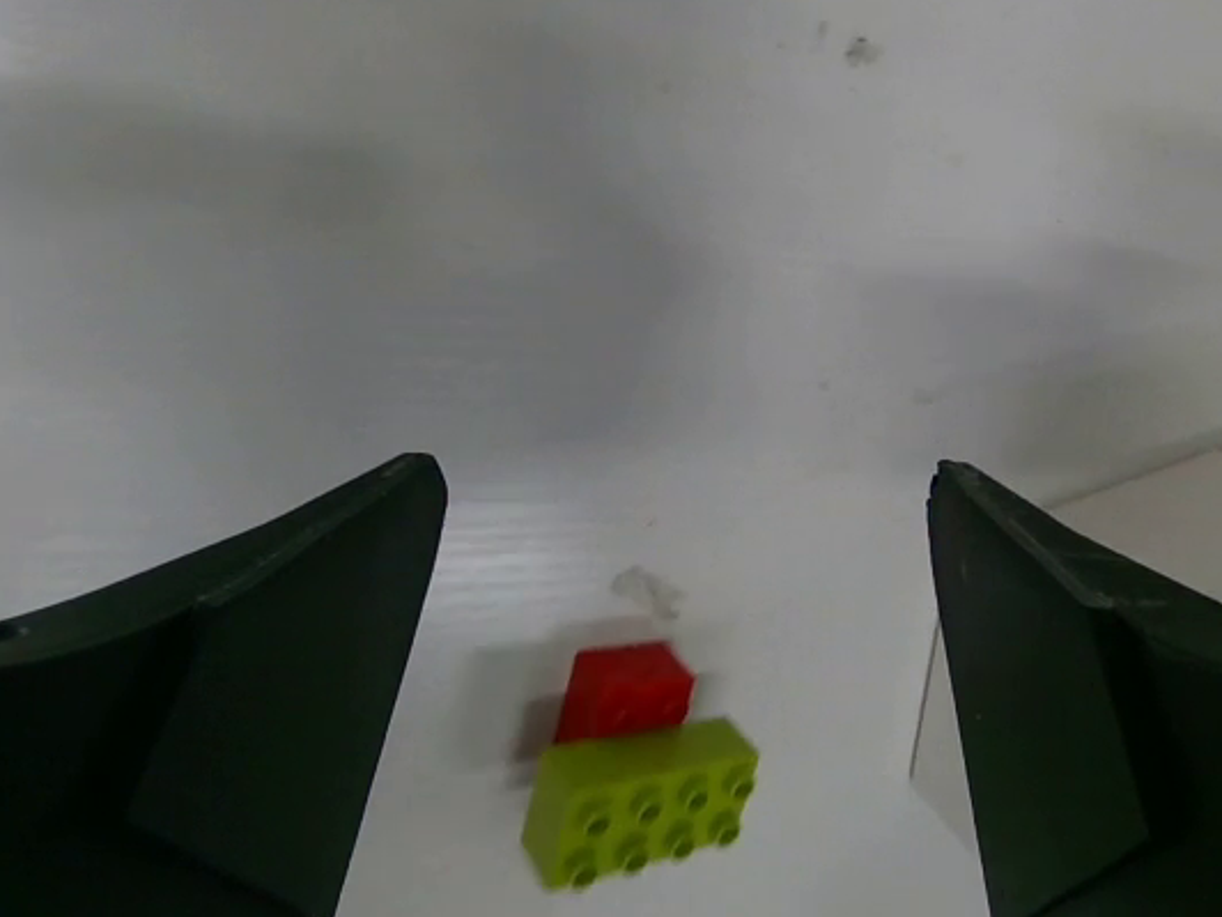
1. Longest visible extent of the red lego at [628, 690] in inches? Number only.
1.5
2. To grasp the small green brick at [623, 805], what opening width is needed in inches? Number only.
1.3
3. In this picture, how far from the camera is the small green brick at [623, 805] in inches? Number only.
9.4
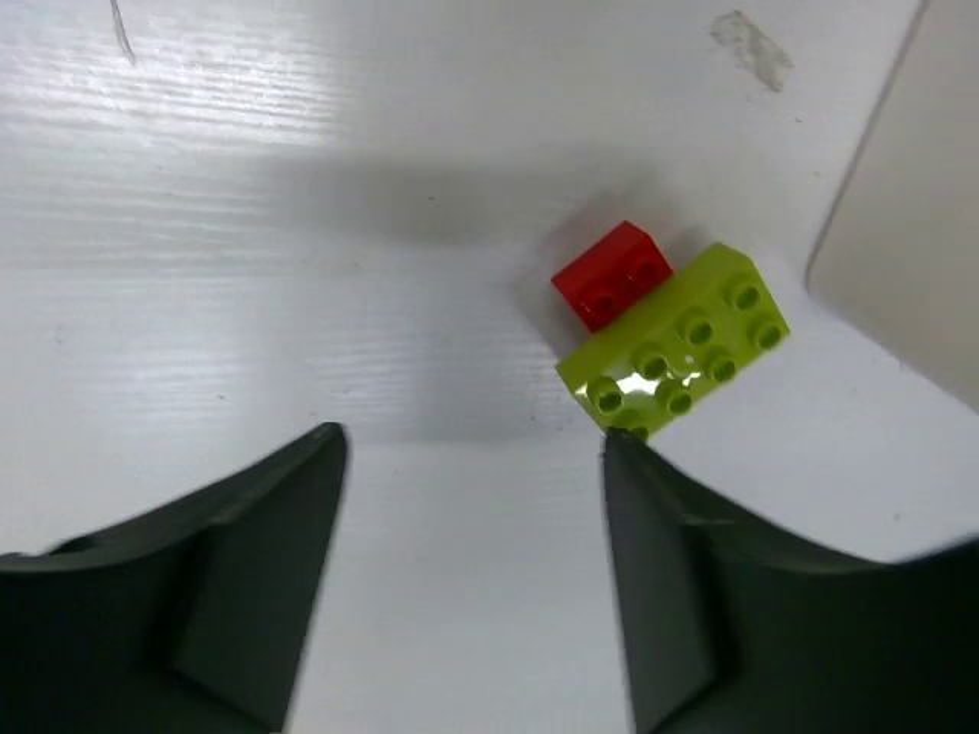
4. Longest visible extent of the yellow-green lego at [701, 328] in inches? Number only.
2.4
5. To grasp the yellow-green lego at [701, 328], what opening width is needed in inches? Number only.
1.3
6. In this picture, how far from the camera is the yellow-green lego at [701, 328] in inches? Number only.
6.7
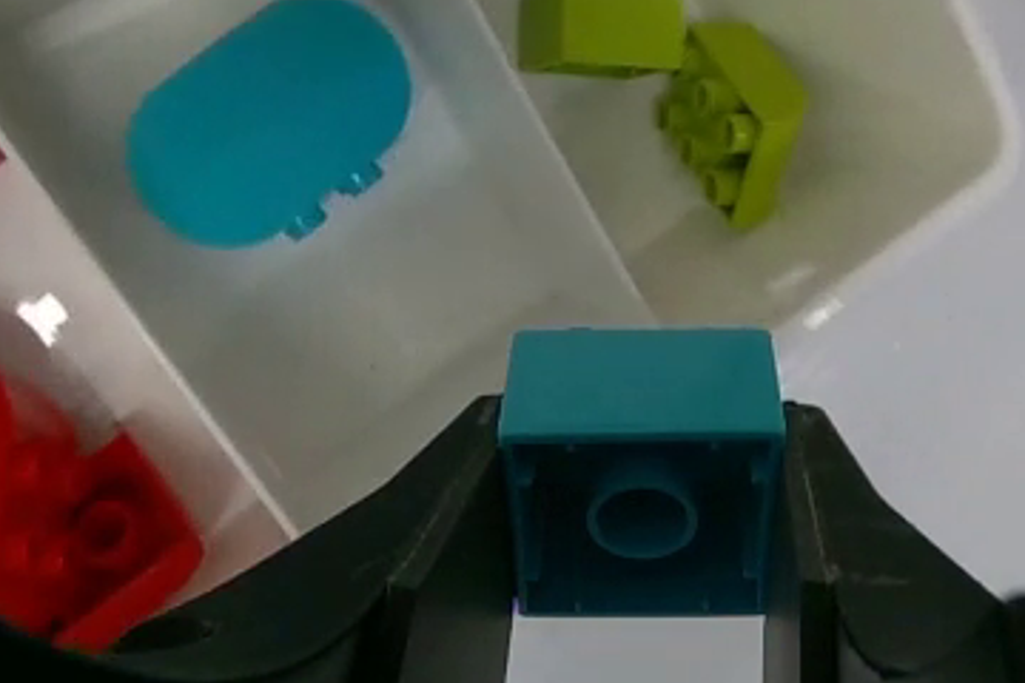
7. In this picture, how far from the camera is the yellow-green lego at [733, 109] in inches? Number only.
10.8
